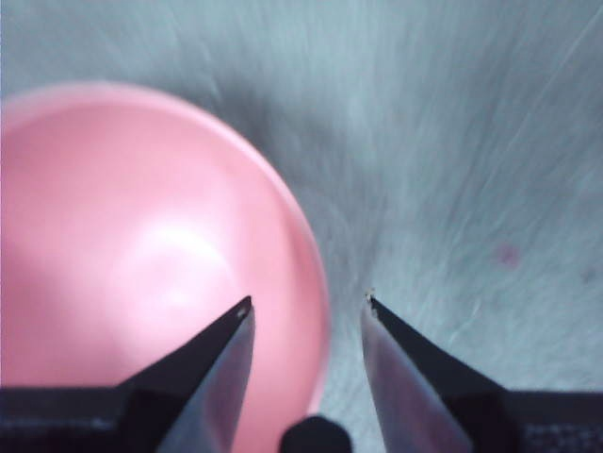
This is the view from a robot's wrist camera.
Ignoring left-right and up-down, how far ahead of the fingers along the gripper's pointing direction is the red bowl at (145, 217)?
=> 8.1 cm.
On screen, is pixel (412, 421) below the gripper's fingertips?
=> Yes.
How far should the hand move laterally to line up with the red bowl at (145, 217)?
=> Left: 7.7 cm.
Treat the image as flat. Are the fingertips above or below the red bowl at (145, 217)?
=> Below.
